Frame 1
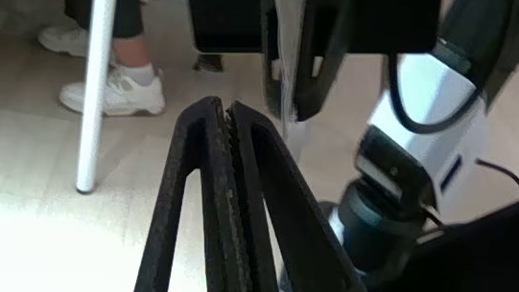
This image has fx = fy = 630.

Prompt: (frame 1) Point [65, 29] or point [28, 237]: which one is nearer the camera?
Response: Comparing point [65, 29] and point [28, 237], the smaller distance from the camera belongs to point [28, 237].

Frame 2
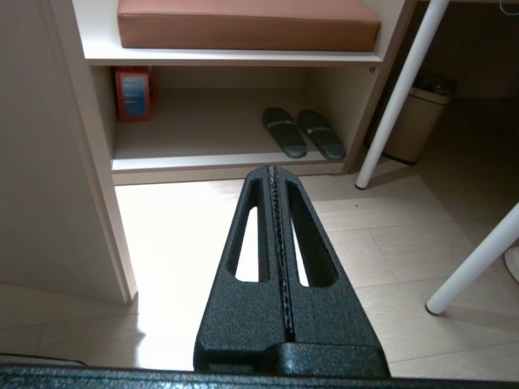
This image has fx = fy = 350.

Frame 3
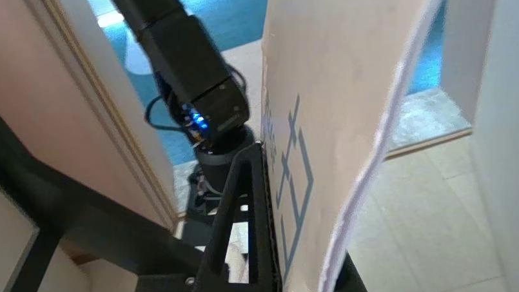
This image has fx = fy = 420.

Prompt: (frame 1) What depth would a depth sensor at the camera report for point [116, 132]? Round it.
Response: The camera is separated from point [116, 132] by 1.6 m.

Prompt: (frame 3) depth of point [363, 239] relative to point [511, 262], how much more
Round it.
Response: Along the optical axis, point [363, 239] is offset behind point [511, 262] by 0.2 m.

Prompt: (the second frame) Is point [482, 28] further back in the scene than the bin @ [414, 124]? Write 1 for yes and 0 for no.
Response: 1

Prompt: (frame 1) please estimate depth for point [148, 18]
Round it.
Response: The camera depth at point [148, 18] is 2.1 m.

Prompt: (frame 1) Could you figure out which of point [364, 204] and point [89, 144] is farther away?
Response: Given point [364, 204] and point [89, 144], the farther one from the lens is point [89, 144].

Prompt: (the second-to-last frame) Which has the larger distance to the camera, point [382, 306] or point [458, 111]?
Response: Of point [382, 306] and point [458, 111], the more distant from the viewpoint is point [458, 111].

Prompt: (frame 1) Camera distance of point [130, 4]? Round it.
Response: The distance from the camera to point [130, 4] is 1.5 m.

